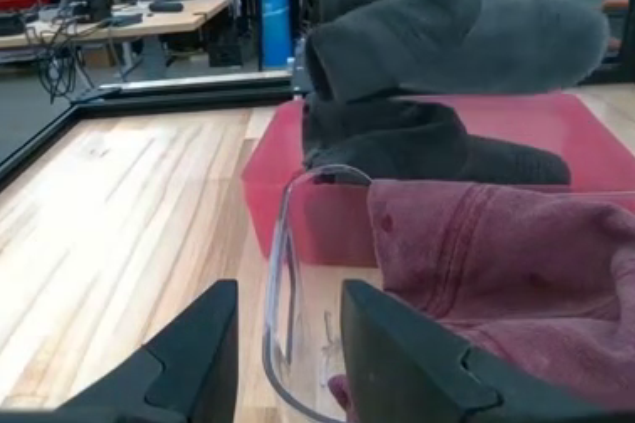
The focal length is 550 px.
Q: What is the depth gap between the gripper fingertips and the maroon hat at (x=541, y=276), along the approach direction only in centimetres? Tell me briefly.
A: 11.1 centimetres.
Q: Report the distance the bin at (x=610, y=158) lies ahead of the fingertips along the gripper's heading. Measure in centimetres. Tell me briefly.
A: 27.6 centimetres from the fingertips.
Q: Is the bin at (x=610, y=158) left or right of the gripper, and by how much in centimetres? Tell me briefly.
A: 24.9 centimetres right.
Q: Side of the maroon hat at (x=541, y=276) with respect to the end effector: left or right? Tell me briefly.
A: Right!
